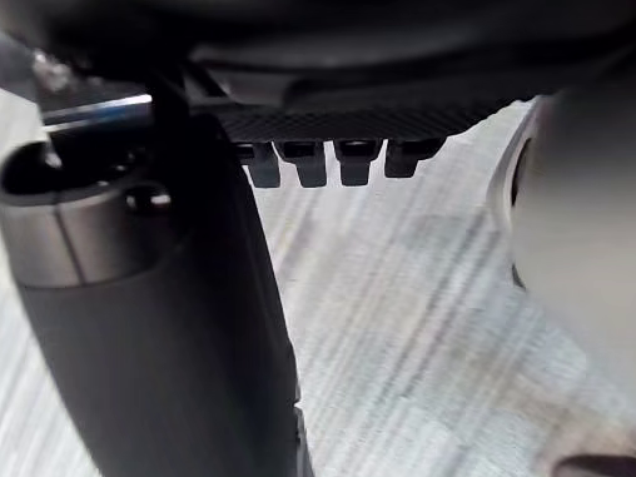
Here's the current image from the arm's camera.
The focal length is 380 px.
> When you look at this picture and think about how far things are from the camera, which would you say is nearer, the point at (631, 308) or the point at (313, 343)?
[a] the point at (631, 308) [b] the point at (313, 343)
a
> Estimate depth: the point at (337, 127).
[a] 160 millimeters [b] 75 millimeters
b
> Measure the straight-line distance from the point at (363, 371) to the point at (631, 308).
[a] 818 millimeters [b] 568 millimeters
b
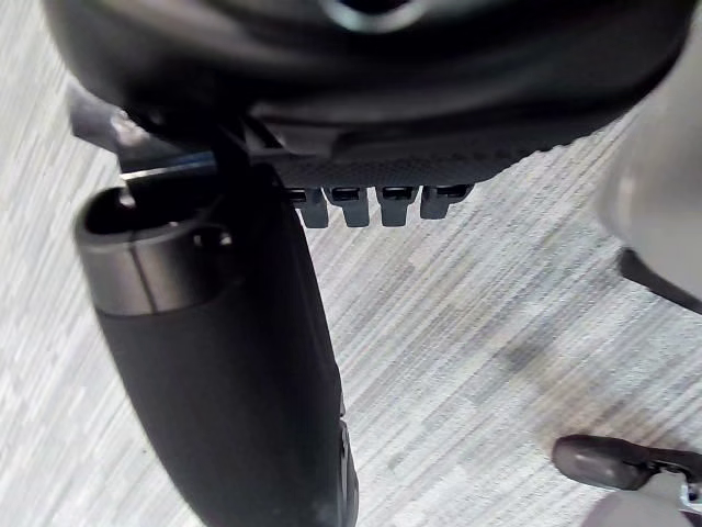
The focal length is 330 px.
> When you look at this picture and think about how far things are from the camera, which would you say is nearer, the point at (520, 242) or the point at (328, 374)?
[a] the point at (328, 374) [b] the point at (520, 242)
a
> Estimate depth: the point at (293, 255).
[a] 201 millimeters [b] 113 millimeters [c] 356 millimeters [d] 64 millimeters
d
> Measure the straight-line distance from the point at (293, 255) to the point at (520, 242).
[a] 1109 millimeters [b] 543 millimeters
b
